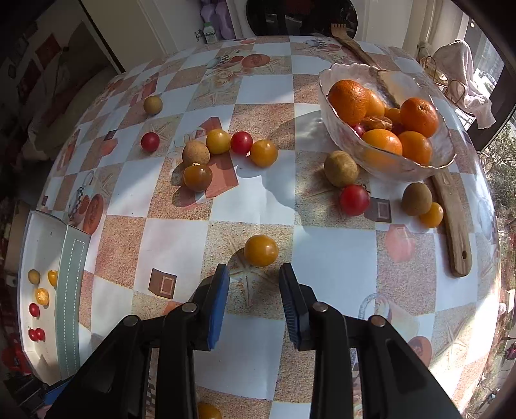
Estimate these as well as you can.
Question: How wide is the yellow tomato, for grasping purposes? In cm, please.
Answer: About 2.2 cm

